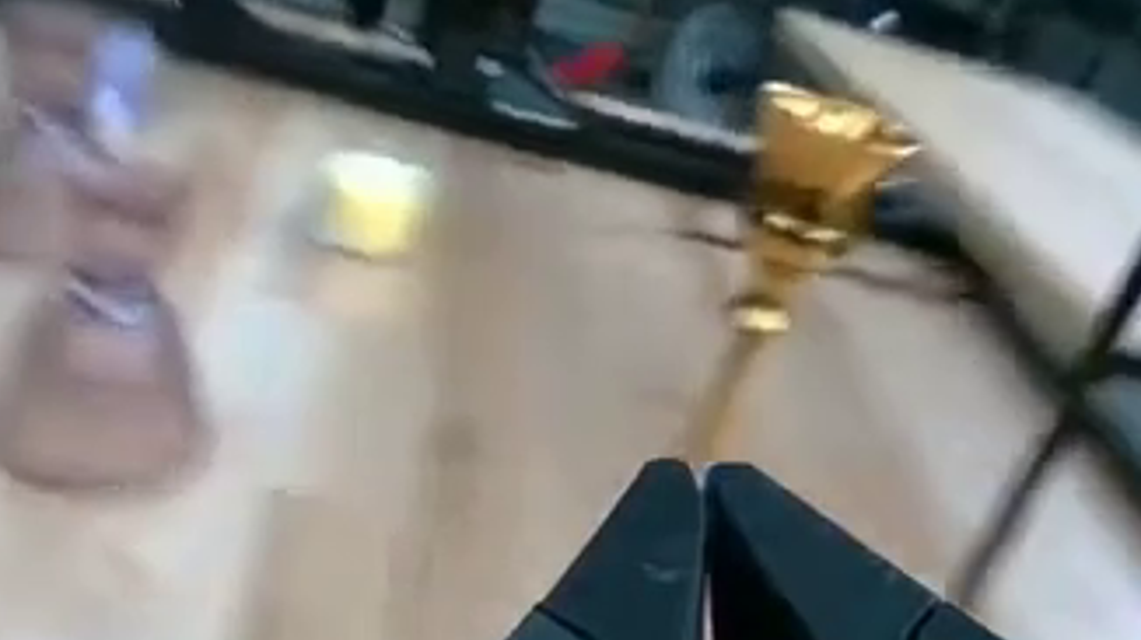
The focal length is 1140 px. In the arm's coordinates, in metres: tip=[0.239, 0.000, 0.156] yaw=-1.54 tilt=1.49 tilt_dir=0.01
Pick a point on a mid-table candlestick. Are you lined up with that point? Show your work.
Mid-table candlestick: pixel (817, 180)
Where the gripper would land, going straight down: below the image
Gap right in the image ~ 0.028 m
Gap up in the image ~ 0.118 m
Image right, in the arm's axes = (cos(yaw), sin(yaw)) = (cos(-1.54), sin(-1.54)) = (0.031, -1.000)
Image up, in the arm's axes = (-sin(yaw), cos(yaw)) = (1.000, 0.031)
Move = gap right * image right + gap up * image up = 0.028 * (0.031, -1.000) + 0.118 * (1.000, 0.031) = (0.119, -0.024) m
Target = tip + move = (0.239, 0.000) + (0.119, -0.024) = (0.358, -0.024) m
Distance to move = sqrt(0.119**2 + (-0.024)**2) = 0.121 m
Lined up (within 0.02 m)? 0.121 >= 0.02, so no
